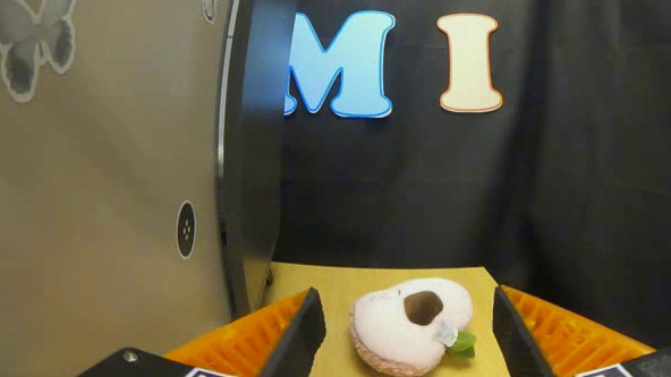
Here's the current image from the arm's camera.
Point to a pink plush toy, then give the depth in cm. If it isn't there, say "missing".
(x=412, y=327), 44.9 cm
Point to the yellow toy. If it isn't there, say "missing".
missing
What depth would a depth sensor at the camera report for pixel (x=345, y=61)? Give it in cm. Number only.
79.1
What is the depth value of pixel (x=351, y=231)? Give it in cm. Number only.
86.3
